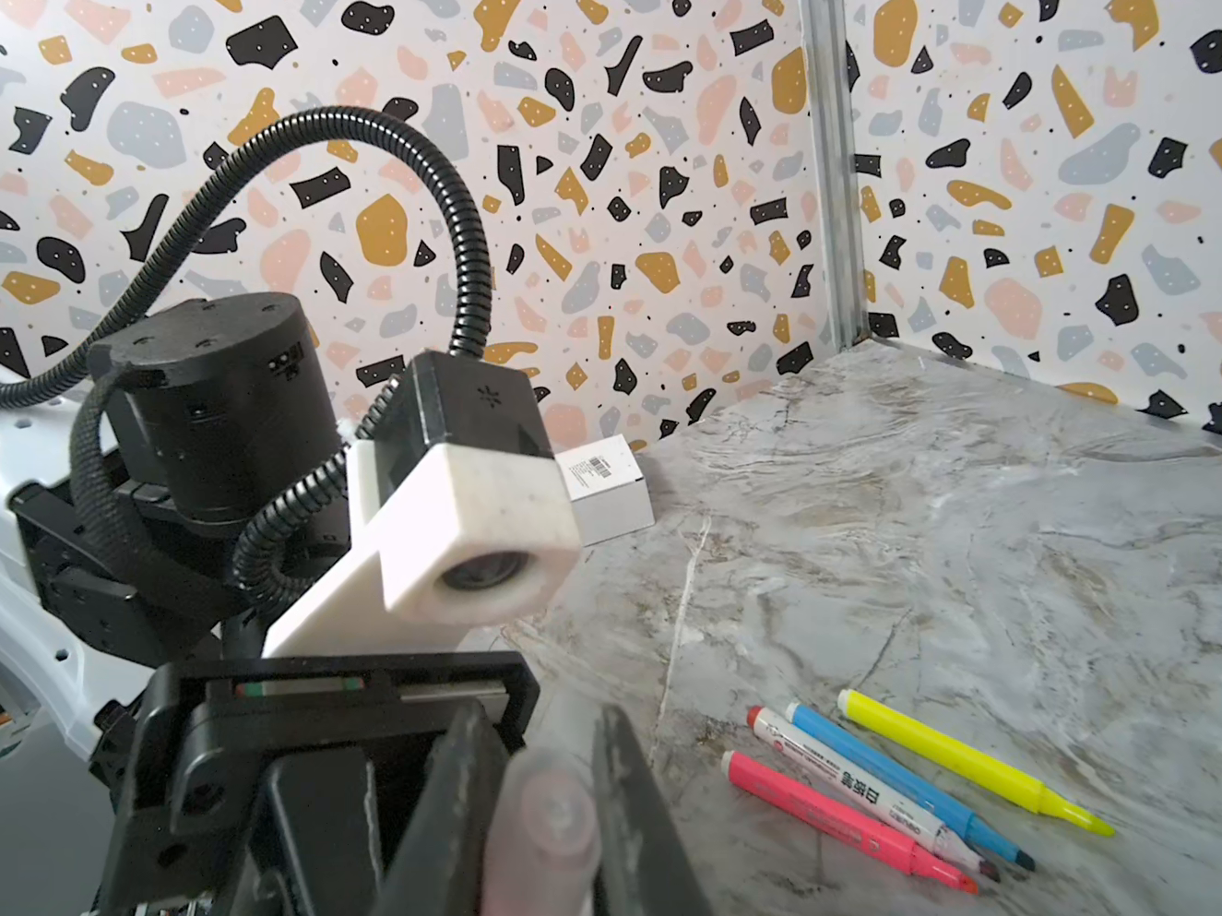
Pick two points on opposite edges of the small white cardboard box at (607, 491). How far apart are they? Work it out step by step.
Real size ≈ 9.1 cm
Opposite edges: (592, 443), (621, 534)
Apparent size = √((621 - 592)² + (534 - 443)²) = 96 px
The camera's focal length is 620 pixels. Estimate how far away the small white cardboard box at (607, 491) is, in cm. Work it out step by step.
Depth = focal length · real size / apparent size = 620 · 9.1 / 96 = 58.8 cm
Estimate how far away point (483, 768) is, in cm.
7.9
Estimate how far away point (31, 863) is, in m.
0.450
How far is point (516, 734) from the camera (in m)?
0.178
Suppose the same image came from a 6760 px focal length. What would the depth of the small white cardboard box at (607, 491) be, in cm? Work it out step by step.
Depth = focal length · real size / apparent size = 6760 · 9.1 / 96 = 640.8 cm
